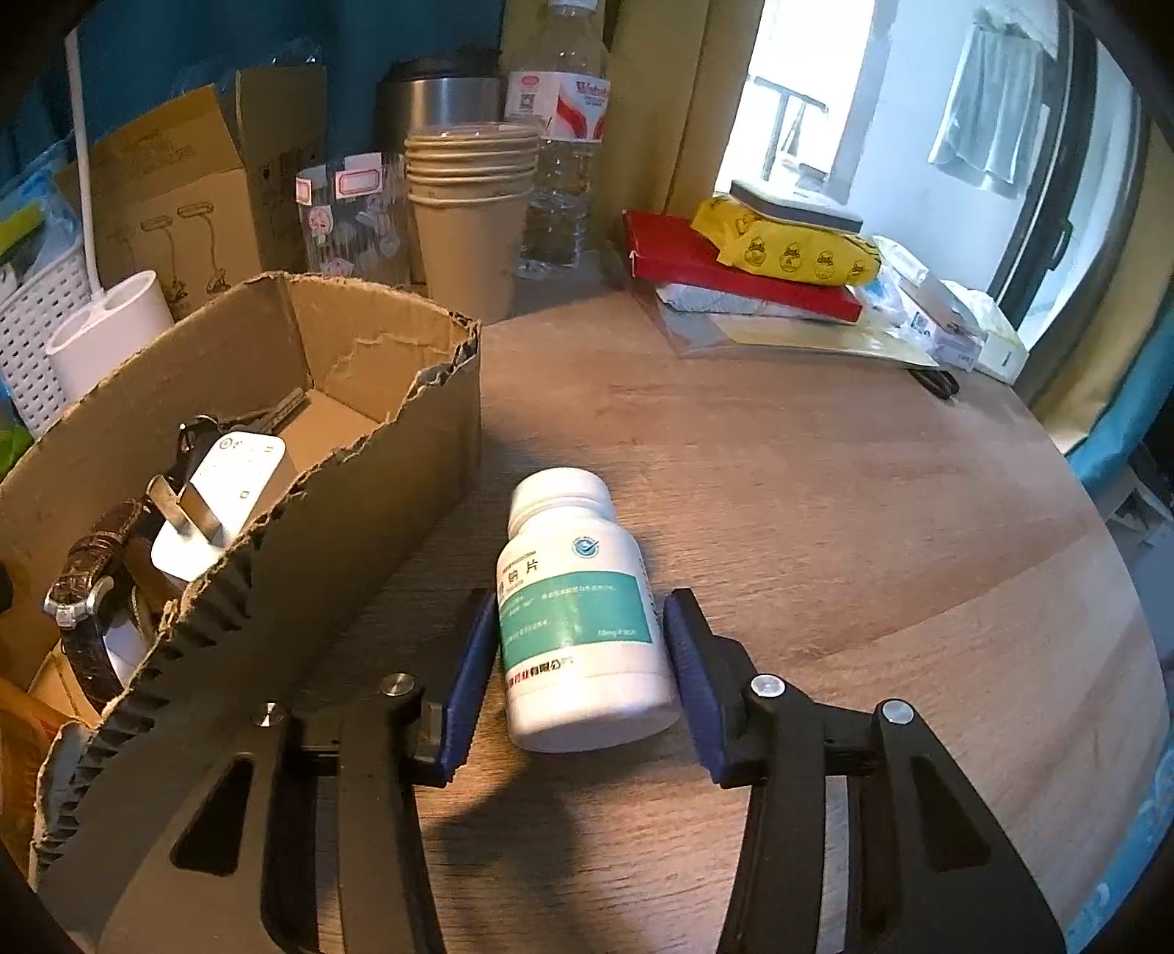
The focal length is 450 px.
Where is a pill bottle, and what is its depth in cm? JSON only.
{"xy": [580, 624], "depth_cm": 9.7}
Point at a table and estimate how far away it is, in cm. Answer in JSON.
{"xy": [844, 514], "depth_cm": 18.3}
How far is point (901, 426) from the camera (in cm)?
23.5
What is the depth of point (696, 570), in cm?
15.9
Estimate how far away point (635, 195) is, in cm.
31.6
